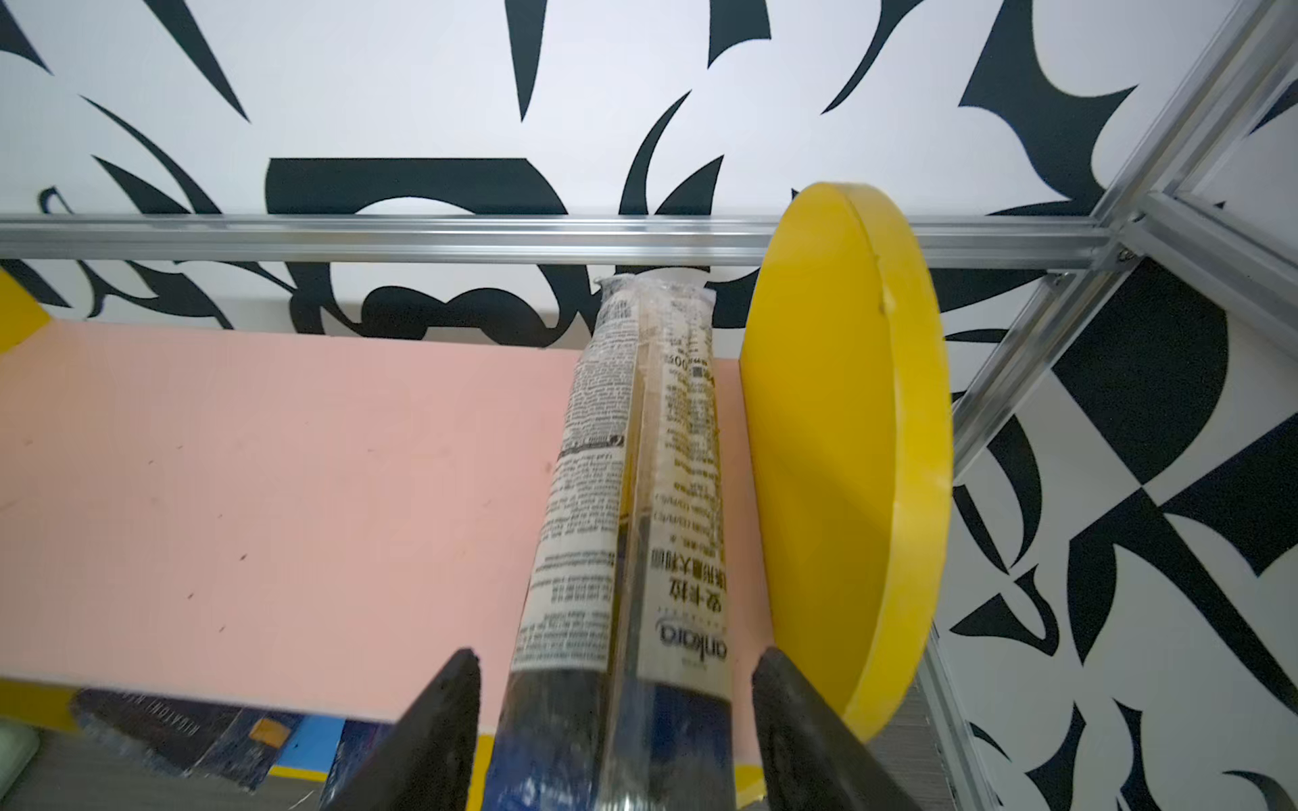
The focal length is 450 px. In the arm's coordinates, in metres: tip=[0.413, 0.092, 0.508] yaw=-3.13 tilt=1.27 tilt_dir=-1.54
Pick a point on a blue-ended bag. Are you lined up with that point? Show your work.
Blue-ended bag: pixel (633, 505)
Where the gripper would land if lowered straight down: (624, 740)
Gap right in the picture ~ 0.005 m
Gap up in the picture ~ 0.073 m
Picture right, in the arm's axes = (cos(yaw), sin(yaw)) = (cos(-3.13), sin(-3.13)) = (-1.000, -0.012)
Picture up, in the arm's axes = (-sin(yaw), cos(yaw)) = (0.012, -1.000)
Move = gap right * picture right + gap up * picture up = 0.005 * (-1.000, -0.012) + 0.073 * (0.012, -1.000) = (-0.004, -0.073) m
New position = tip + move = (0.413, 0.092) + (-0.004, -0.073) = (0.409, 0.019) m
Distance to move = sqrt((-0.004)**2 + (-0.073)**2) = 0.073 m
Lined up (within 0.02 m)? 0.073 >= 0.02, so no
